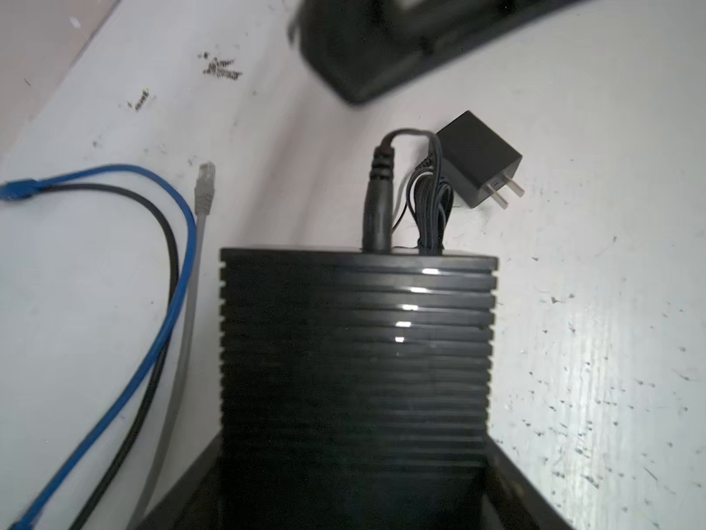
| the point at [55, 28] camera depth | 37 centimeters |
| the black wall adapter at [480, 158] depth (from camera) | 19 centimeters |
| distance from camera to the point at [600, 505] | 15 centimeters |
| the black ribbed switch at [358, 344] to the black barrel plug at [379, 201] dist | 4 centimeters |
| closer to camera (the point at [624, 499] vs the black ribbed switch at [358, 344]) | the black ribbed switch at [358, 344] |
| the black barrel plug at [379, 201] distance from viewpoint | 8 centimeters |
